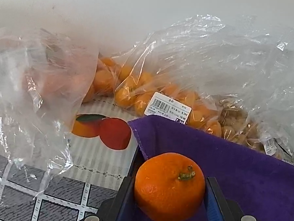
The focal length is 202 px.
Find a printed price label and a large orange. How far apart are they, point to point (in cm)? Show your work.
Printed price label: at (169, 107), depth ≈ 27.3 cm
Large orange: at (169, 187), depth ≈ 10.1 cm
Difference in the image plane ≈ 6.0 cm
Depth difference = 27.3 - 10.1 = 17.2 cm
Straight-line distance = sqrt(difference in the image plane^2 + depth difference^2) = sqrt(6.0^2 + 17.2^2) = 18.2 cm
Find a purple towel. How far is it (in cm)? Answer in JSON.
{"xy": [254, 175], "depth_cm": 26.3}
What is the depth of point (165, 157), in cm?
11.5
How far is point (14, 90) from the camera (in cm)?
16.7
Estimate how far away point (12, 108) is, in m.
0.16
